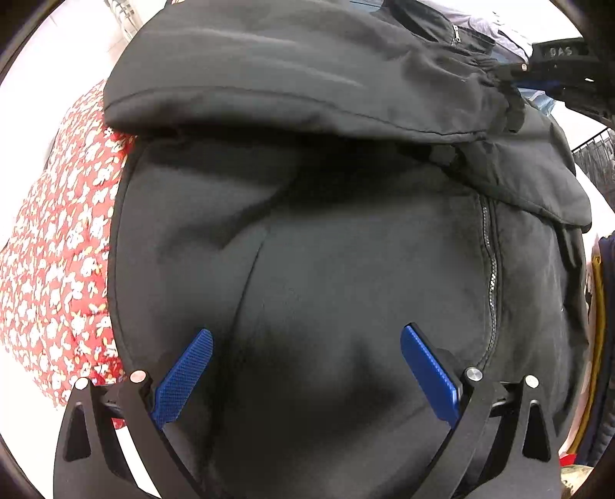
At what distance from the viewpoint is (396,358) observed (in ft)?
0.49

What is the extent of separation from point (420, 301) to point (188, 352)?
15.8 cm

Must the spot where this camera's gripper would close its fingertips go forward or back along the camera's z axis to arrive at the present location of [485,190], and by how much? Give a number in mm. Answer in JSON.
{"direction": "forward", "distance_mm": 54}

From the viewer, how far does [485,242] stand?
0.18m

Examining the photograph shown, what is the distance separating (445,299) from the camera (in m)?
0.17

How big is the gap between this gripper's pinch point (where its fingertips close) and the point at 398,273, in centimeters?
8.2

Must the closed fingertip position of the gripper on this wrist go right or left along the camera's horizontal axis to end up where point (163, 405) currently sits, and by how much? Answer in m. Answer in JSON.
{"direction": "left", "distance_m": 0.049}

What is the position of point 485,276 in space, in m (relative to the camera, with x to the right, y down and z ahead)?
(0.166, 0.017, 0.173)

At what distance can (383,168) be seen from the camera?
18.8cm

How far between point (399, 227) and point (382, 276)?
0.145ft

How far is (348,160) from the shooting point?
186 mm

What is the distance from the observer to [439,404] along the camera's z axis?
0.07 m

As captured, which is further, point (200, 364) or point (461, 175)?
point (461, 175)

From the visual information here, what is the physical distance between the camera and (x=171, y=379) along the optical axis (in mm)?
68

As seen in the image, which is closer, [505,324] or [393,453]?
[393,453]

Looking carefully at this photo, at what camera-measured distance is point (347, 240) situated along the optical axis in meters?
0.17

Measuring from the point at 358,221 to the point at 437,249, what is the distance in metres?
0.07

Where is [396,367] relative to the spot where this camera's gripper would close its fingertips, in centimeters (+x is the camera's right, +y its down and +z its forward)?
(6.3, 4.2, 1.5)

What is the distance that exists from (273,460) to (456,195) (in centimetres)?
27.2

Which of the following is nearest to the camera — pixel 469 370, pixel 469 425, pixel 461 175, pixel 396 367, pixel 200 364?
pixel 469 425

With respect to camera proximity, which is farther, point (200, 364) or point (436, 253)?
point (436, 253)

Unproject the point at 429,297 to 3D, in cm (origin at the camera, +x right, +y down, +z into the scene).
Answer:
(9.6, 3.0, 16.5)

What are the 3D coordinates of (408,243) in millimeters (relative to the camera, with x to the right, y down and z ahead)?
(81, -12, 175)

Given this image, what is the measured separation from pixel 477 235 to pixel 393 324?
12.5cm

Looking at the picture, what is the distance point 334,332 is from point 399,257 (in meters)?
0.07

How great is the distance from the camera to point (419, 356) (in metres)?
0.09

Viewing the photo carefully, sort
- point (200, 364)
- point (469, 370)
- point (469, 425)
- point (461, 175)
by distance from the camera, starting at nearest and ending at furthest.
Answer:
point (469, 425) → point (469, 370) → point (200, 364) → point (461, 175)
